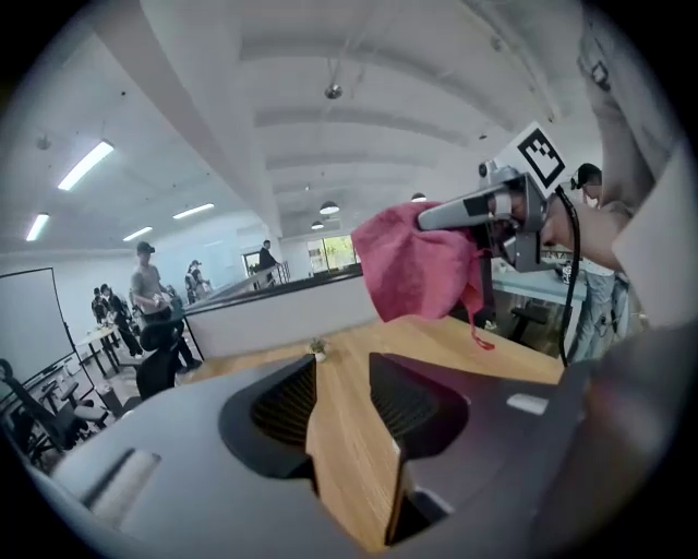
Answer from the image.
Out of the spot at pixel (471, 209) and the spot at pixel (430, 163), closest to the camera is the spot at pixel (471, 209).
Relative to the camera, the cloth seen at (420, 266) sits at a depth of 18 cm.
Comparing the spot at pixel (315, 333) and the spot at pixel (277, 141), the smaller distance from the camera belongs to the spot at pixel (315, 333).
